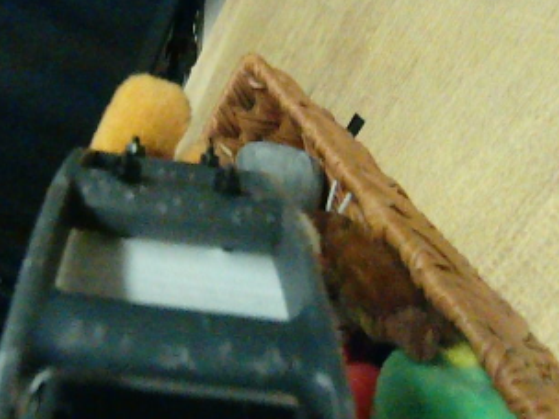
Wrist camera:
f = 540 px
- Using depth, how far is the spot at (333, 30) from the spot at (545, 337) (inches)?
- 9.8 in
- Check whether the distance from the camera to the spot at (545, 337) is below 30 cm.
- Yes
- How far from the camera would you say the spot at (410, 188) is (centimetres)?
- 26.8 cm
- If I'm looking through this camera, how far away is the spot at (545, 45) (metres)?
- 0.236 m
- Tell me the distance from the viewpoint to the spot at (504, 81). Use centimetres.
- 24.7 cm
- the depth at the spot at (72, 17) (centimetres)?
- 58.4 cm
